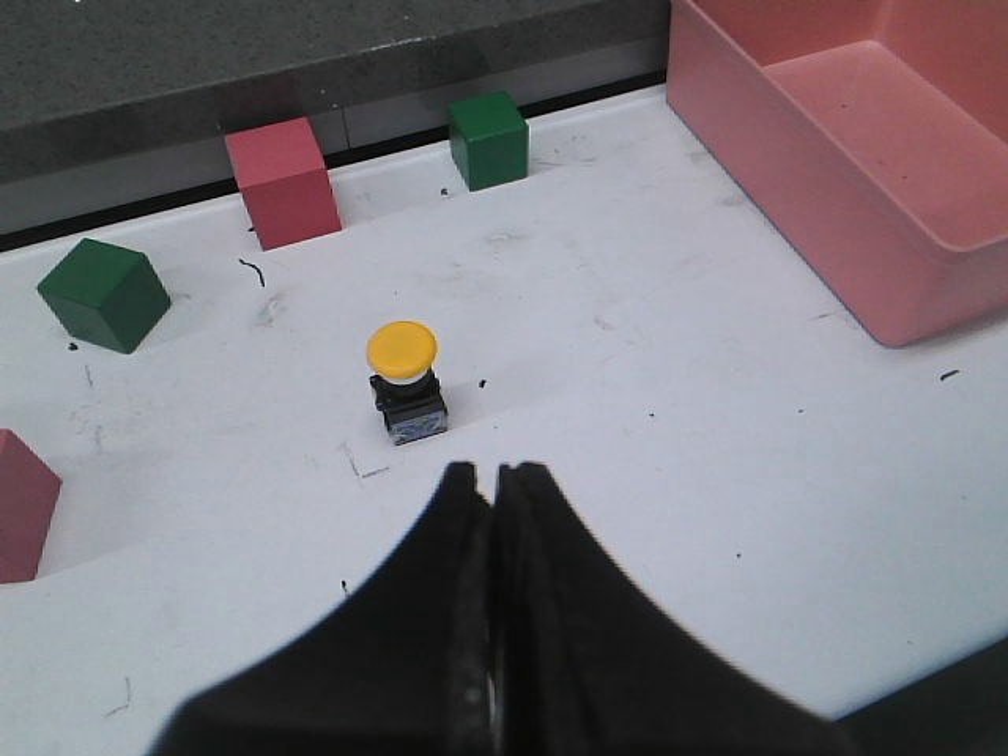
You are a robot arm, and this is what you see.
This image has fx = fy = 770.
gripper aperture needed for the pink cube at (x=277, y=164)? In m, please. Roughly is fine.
about 0.06 meters
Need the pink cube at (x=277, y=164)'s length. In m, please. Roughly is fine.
about 0.08 meters
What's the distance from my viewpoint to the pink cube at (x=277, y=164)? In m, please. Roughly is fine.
about 0.52 meters
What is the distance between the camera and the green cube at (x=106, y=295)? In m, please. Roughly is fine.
about 0.47 meters
